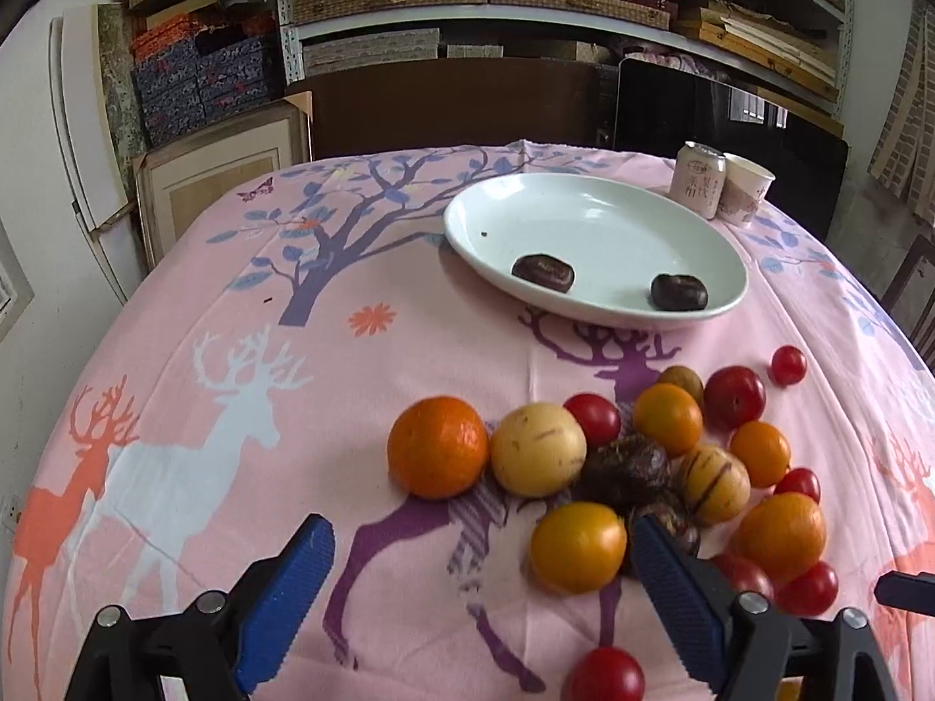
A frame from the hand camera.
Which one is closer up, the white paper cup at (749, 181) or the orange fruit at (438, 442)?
The closer one is the orange fruit.
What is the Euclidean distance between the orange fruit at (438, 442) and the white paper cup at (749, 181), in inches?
My estimate is 18.9 inches.
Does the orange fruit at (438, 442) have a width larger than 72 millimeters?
nope
